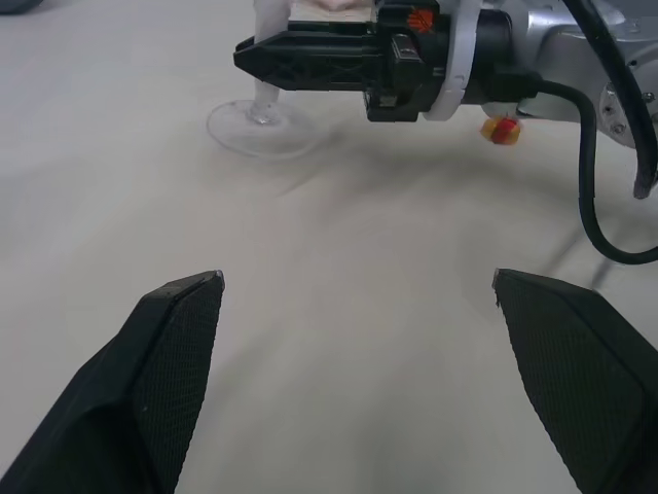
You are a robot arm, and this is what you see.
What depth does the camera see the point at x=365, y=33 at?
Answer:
8.4 inches.
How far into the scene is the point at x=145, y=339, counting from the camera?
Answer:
2.6 inches.
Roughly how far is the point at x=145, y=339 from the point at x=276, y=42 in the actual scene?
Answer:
7.4 inches.
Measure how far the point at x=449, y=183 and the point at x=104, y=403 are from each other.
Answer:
9.9 inches.
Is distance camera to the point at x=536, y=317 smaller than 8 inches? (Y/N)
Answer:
Y.
